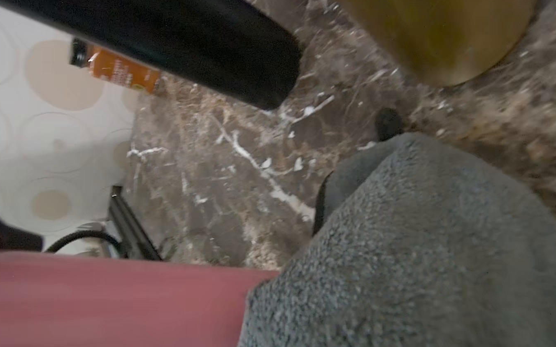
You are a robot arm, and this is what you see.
> What is the depth value of point (231, 255) (centimeters)?
approx. 27.2 cm
> What is the depth value of point (22, 65) (centimeters)?
approx. 49.4 cm
> What is the depth value of point (416, 51) (centimeters)?
approx. 11.5 cm
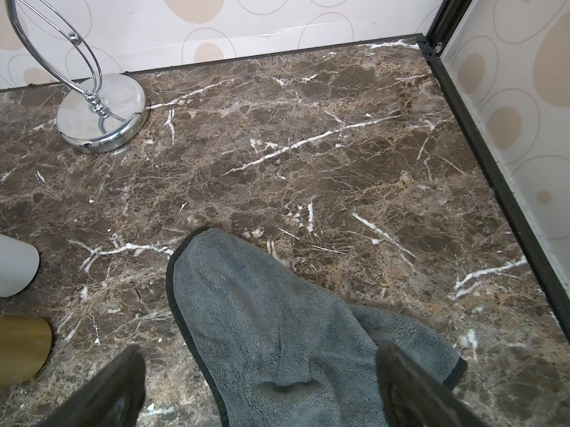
> What is the depth value of point (216, 90) (centimeters)?
approx. 41.7 cm
> What is the depth value of point (327, 78) (centimeters)?
approx. 42.9 cm
> What is the depth value of point (264, 166) (centimeters)?
approx. 35.9 cm
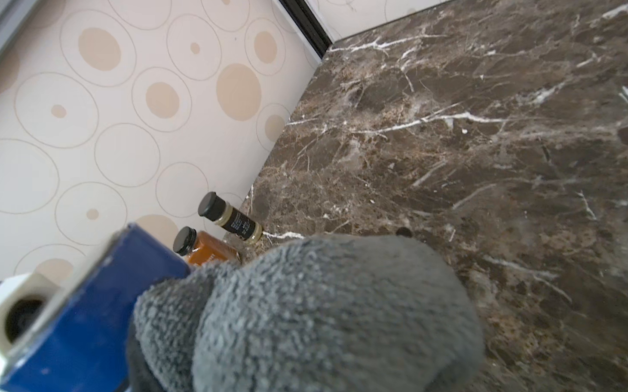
> What is the depth value of point (303, 116) (centimeters)?
approx. 58.6 cm
> What is the depth value of point (594, 103) (centimeters)?
approx. 28.5 cm
> What is the depth value of point (576, 319) (centimeters)?
approx. 21.8 cm
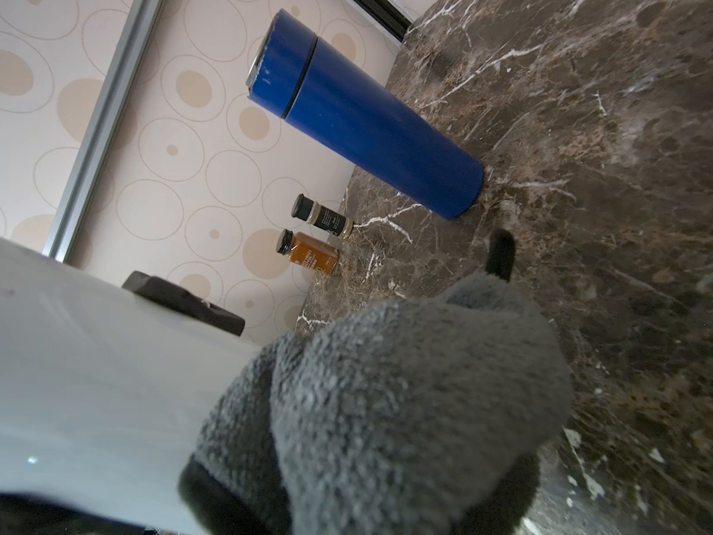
> What is the depth value of point (600, 332) (centimeters)?
approx. 17.4 cm
> What is the depth value of point (492, 154) (centimeters)?
approx. 29.9 cm
> What is the depth value of point (206, 94) (centimeters)?
approx. 56.8 cm
